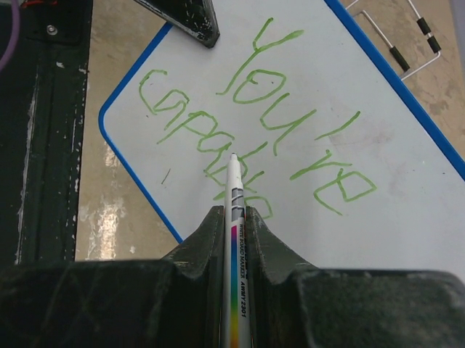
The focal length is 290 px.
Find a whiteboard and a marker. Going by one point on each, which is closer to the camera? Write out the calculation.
Whiteboard: pixel (352, 177), depth ≈ 17.7 cm
Marker: pixel (235, 312), depth ≈ 8.4 cm
Comparison: 8.4 < 17.7
Closer: marker
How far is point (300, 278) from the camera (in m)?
0.033
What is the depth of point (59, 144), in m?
0.385
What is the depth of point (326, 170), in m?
0.182
